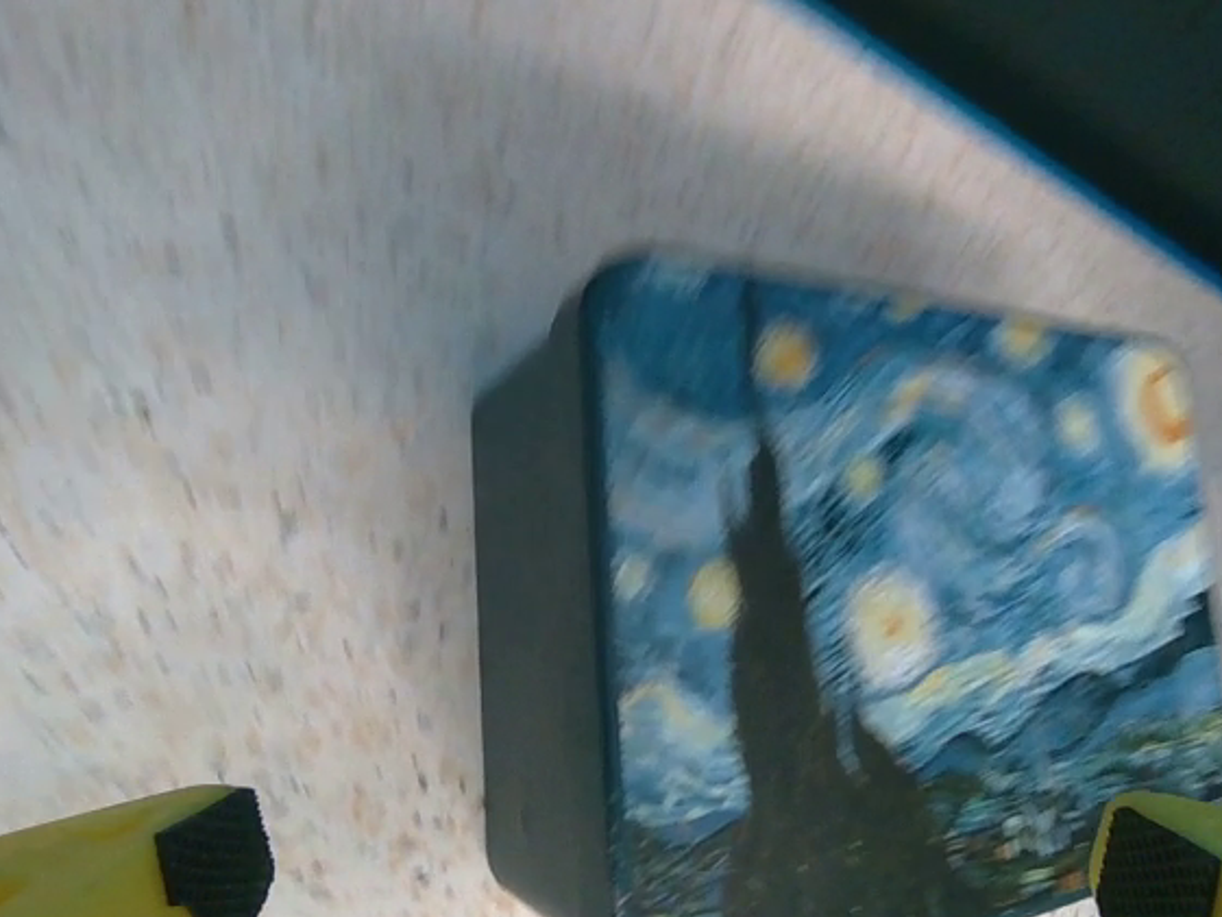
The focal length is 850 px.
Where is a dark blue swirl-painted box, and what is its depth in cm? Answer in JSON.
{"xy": [844, 560], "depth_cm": 15.9}
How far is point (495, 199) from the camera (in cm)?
21.7
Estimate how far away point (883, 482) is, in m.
0.166
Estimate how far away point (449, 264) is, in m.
0.209
